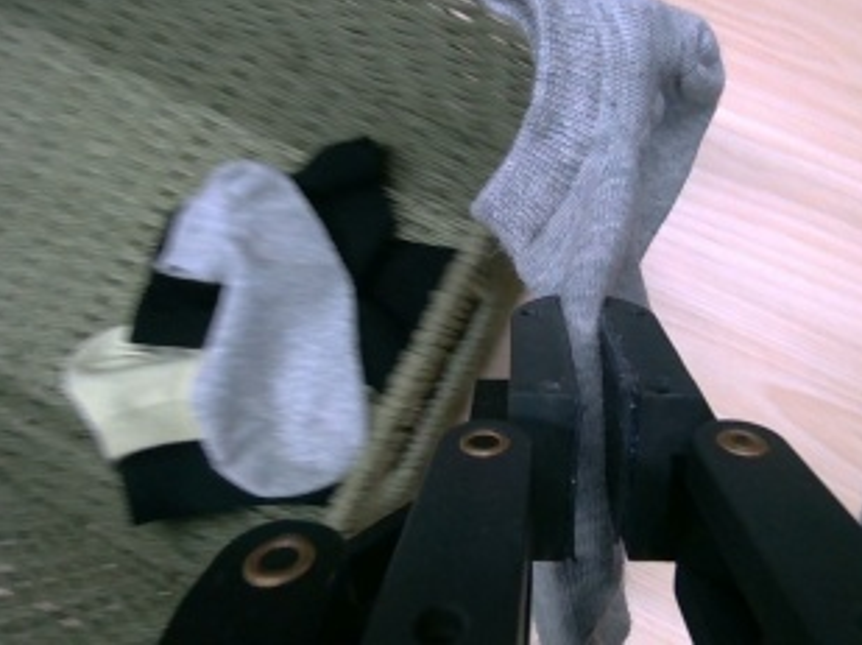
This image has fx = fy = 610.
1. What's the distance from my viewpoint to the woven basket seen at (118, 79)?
About 32.2 centimeters.
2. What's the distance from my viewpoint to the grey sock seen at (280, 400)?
About 25.0 centimeters.
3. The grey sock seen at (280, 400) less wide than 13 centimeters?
Yes.
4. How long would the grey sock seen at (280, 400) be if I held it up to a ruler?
About 14.2 centimeters.
